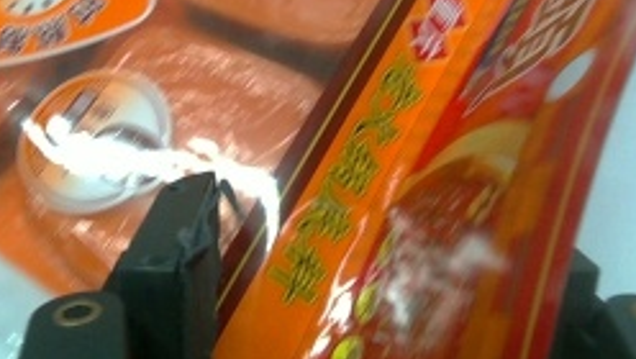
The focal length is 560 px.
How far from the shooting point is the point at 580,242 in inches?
5.55

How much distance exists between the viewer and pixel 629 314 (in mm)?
71

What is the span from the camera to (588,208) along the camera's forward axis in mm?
144

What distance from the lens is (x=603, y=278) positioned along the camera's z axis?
0.137 metres

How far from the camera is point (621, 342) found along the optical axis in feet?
0.220

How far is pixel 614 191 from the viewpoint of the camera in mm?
145

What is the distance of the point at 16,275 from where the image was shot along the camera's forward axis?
0.137m

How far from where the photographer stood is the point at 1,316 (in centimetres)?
13.1

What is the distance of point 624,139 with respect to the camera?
0.493 feet
